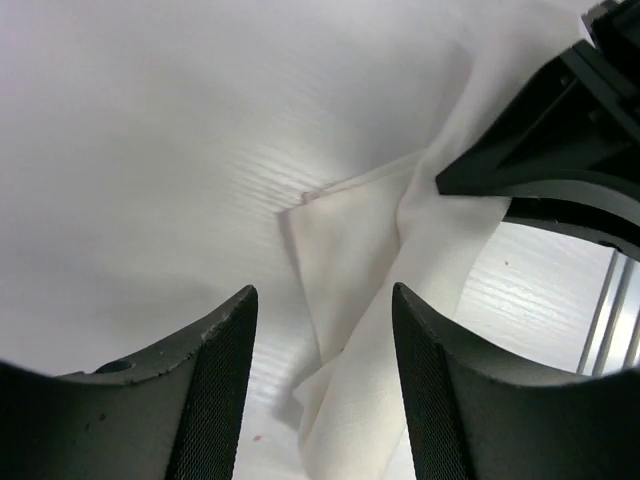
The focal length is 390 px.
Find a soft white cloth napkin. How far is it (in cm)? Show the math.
Position in the image: (381, 229)
Edge pixels: (324, 191), (474, 260)
Size in the image = √((474 - 324)² + (260 - 191)²) = 165 px
True size ≈ 8.5 cm
Depth = focal length × true size / size in the image = 390 × 8.5 / 165 = 20.1 cm
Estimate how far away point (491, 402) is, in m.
0.060
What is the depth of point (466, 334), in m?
0.097
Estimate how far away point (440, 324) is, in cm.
10.4
